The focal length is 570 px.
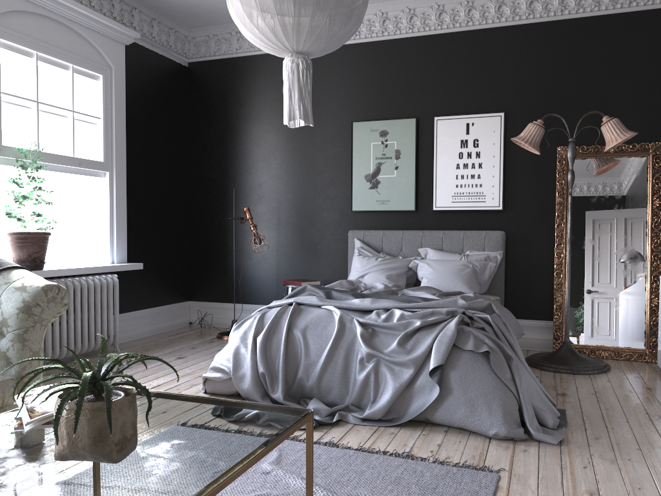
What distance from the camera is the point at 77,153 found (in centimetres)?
576

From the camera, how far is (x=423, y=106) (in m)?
6.57

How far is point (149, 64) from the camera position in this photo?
6899 mm

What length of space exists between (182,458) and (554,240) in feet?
17.4

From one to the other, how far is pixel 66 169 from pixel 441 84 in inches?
161

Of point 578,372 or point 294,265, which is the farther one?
point 294,265

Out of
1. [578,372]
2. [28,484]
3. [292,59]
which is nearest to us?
[28,484]

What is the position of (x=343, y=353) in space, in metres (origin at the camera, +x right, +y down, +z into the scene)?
(0.09, 0.67, 4.05)

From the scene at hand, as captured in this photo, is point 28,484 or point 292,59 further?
point 292,59

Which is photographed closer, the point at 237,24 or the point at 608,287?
the point at 237,24

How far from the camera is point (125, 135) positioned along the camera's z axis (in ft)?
20.8

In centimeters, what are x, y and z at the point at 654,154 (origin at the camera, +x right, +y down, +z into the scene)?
(324, -105, 572)

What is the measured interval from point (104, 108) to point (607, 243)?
5432mm

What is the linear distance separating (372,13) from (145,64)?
2.75 m

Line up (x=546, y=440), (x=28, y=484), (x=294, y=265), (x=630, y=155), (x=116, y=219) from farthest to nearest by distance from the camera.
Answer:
(x=294, y=265) → (x=116, y=219) → (x=630, y=155) → (x=546, y=440) → (x=28, y=484)

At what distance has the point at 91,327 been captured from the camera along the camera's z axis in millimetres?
5596

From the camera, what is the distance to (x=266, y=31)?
299cm

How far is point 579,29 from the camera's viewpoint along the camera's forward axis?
5.98 metres

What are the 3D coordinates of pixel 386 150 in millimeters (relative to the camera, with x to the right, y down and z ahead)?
(653, -1278, 6696)

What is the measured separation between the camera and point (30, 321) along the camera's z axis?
11.1ft

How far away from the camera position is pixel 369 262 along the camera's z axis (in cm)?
620

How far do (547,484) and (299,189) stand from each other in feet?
16.2

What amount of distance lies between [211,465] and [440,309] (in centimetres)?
262
